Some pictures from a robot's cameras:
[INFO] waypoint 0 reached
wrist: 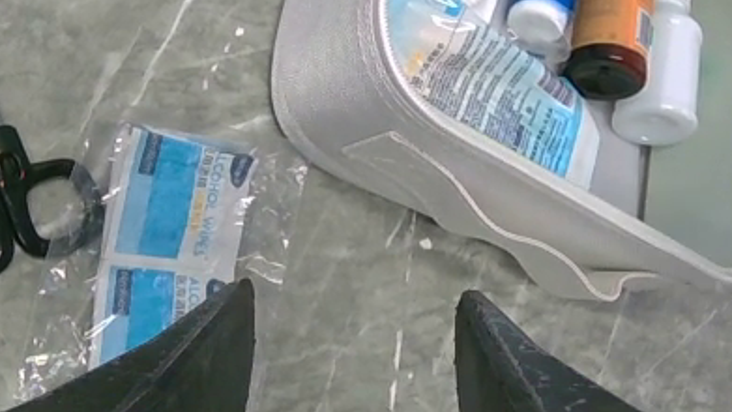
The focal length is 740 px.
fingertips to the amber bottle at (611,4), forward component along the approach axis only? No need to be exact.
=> Measured along the approach axis, the fingertips are short of the amber bottle at (611,4) by 25 cm.
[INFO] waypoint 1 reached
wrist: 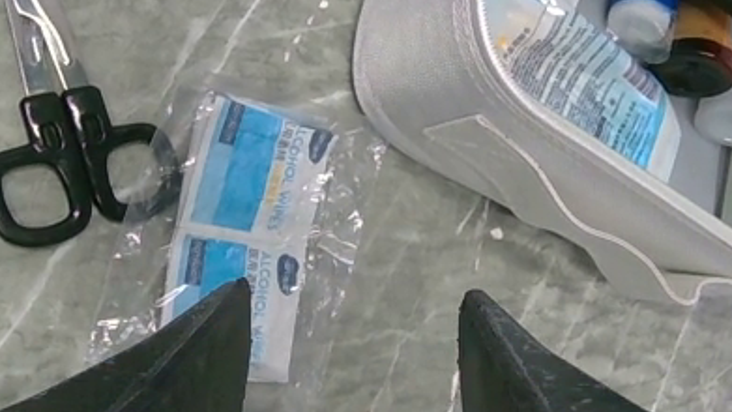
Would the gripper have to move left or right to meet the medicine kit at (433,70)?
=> To center on the medicine kit at (433,70), the arm must translate right.
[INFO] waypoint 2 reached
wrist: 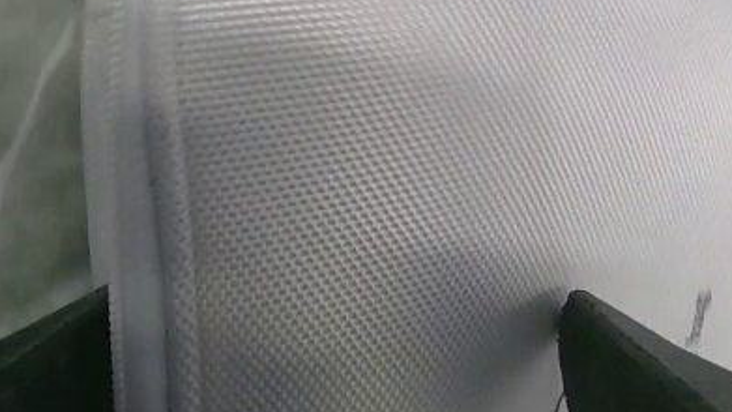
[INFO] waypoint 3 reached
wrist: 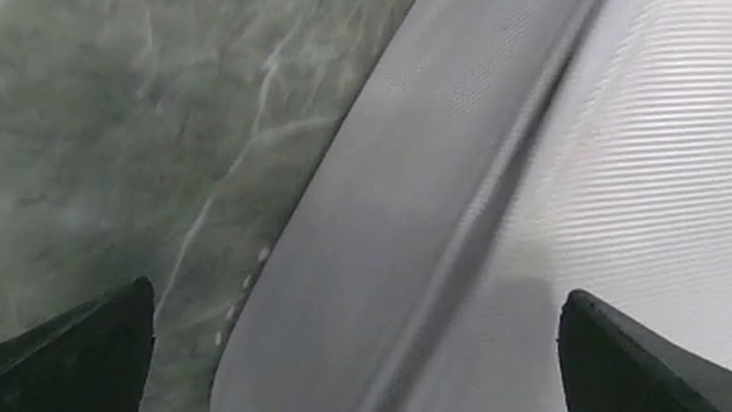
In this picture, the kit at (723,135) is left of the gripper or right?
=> With the gripper as reference, the kit at (723,135) sits to the right.
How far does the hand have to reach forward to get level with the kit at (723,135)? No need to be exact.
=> Depth-wise, along the approach, the kit at (723,135) lies in front of the fingers by 4 cm.
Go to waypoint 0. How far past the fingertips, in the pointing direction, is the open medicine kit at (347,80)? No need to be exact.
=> Ignoring sideways offset, the open medicine kit at (347,80) is ahead of the fingertips along the tool axis by 12 cm.
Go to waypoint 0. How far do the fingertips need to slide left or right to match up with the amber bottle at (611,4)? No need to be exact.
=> Lining my fingers up with the amber bottle at (611,4) takes a sideways move of 12 cm right.
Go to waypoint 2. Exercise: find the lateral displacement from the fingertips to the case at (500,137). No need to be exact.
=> Taken left-right from the claw, the case at (500,137) is located 3 cm right.
